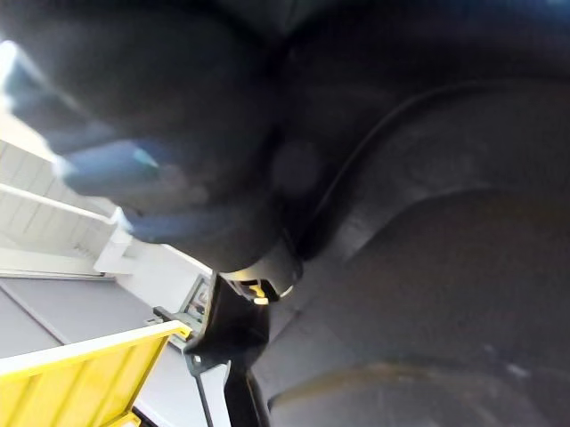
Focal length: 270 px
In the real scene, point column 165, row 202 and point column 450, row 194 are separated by 8 centimeters, point to point.
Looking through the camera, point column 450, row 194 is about 7 centimeters away.
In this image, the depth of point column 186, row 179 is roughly 8 centimeters.
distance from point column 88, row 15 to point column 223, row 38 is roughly 4 centimeters
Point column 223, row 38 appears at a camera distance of 8 centimeters.
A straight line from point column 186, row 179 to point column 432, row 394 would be 9 centimeters long.
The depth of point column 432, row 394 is 7 centimeters.
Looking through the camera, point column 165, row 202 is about 8 centimeters away.
